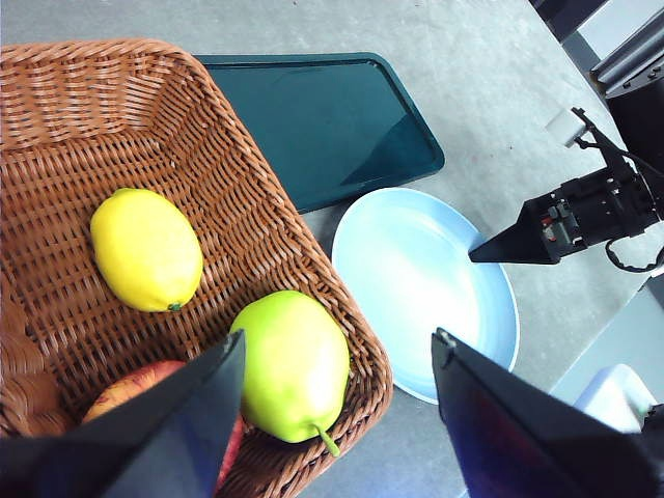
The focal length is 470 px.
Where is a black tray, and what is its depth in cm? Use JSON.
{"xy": [312, 125], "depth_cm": 44.7}
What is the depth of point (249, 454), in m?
0.08
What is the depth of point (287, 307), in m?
0.27
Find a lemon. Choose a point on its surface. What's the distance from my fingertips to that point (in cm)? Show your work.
Where the fingertips would meet: pixel (339, 344), depth ~ 13.3 cm
Lemon: pixel (146, 250), depth ~ 25.8 cm
Ahead = object depth - fingertip depth = 25.8 - 13.3 = 12.5 cm
Right of the fingertips ~ -10.5 cm
Down from the fingertips ~ -2.6 cm
Total distance = sqrt(ahead**2 + right**2 + down**2) = sqrt(12.5**2 + (-10.5)**2 + (-2.6)**2) = 16.5 cm
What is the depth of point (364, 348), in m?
0.31
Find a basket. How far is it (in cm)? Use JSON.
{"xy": [312, 265], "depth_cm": 31.3}
